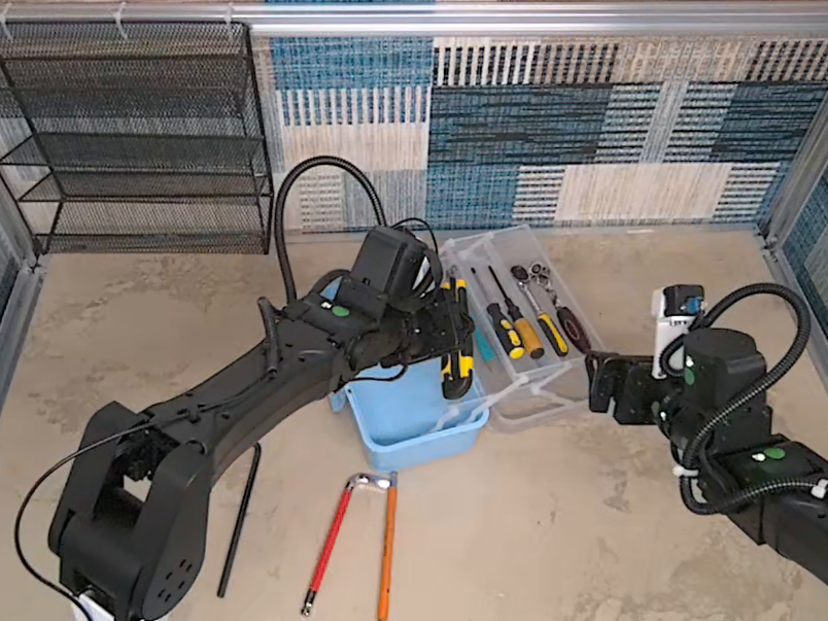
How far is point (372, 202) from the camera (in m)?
0.831
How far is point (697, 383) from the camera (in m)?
0.673
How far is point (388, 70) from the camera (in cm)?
105.8
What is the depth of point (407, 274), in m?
0.741
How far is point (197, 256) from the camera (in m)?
1.215
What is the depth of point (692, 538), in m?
0.911
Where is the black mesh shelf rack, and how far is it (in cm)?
(109, 138), 112.5 cm
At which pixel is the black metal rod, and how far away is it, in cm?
(222, 583), 89.0 cm
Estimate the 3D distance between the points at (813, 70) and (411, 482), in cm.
77.7
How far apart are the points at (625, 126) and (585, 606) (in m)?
0.670
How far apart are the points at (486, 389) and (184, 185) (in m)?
0.561
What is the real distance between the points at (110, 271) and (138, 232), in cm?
7.9
